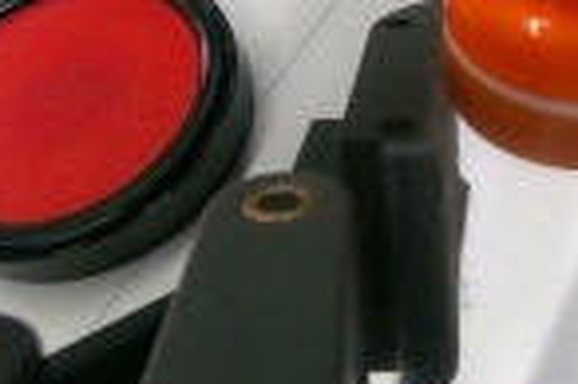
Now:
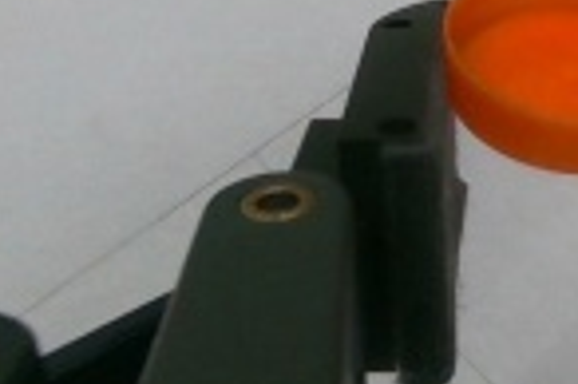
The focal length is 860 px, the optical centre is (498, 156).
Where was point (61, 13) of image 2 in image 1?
out of view
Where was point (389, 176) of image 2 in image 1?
on the gripper
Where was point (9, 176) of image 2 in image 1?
out of view
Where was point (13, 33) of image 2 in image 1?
out of view
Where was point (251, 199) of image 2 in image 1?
on the gripper
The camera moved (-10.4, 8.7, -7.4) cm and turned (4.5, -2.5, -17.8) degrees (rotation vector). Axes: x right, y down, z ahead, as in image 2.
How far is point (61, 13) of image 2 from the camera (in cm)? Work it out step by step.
Match in image 1: out of view, so can't triangulate
Estimated depth ≈ 19.6 cm
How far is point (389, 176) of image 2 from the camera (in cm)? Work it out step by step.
Match in image 1: it moves with the camera, so can't triangulate
Estimated depth ≈ 8.0 cm
